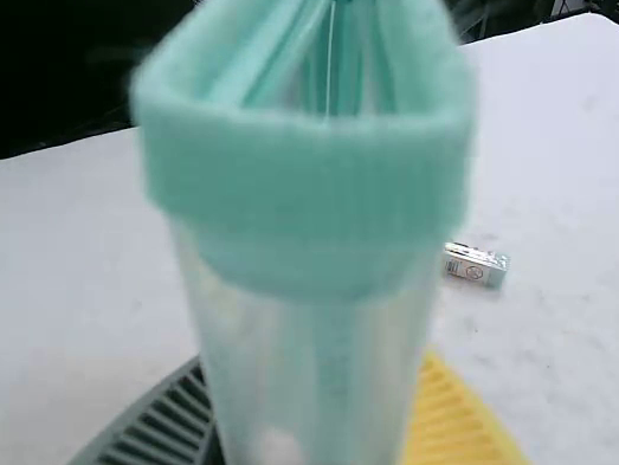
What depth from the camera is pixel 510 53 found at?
0.604m

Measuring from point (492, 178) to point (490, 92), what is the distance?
150 mm

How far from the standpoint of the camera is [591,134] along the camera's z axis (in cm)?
47.0

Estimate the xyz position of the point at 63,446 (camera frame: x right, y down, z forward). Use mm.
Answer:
(-113, 98, 240)

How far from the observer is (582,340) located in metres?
0.296

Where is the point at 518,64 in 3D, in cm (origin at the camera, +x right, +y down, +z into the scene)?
(22.1, -17.7, 58.2)

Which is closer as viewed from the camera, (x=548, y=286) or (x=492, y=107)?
(x=548, y=286)

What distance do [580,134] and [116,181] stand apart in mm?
385

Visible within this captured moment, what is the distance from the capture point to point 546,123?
1.590ft

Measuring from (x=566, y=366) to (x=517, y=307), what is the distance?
0.142ft

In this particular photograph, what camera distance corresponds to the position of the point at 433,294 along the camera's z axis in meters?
0.311

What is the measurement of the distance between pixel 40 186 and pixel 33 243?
65 millimetres

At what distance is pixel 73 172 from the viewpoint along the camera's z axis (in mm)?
409

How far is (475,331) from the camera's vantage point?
0.301 metres

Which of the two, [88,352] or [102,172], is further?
[102,172]

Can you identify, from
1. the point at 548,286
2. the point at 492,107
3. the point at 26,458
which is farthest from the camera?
the point at 492,107

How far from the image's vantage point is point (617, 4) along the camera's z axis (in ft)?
5.802

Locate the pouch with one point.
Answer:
(305,194)
